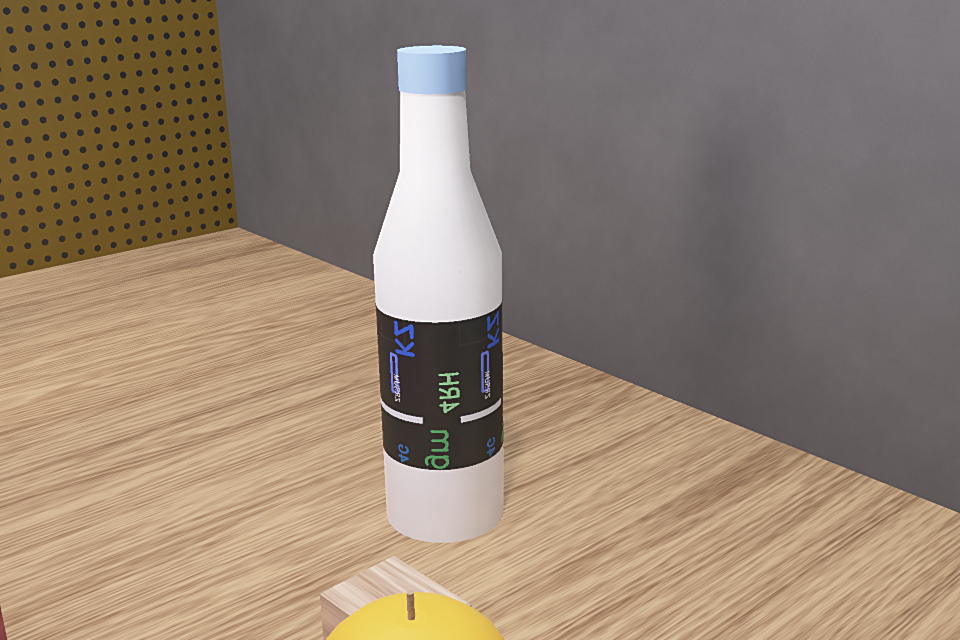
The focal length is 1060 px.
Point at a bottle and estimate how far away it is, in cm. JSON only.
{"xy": [439, 317], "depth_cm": 47.5}
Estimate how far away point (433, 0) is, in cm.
74.6
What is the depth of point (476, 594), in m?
0.477
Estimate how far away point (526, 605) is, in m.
0.469
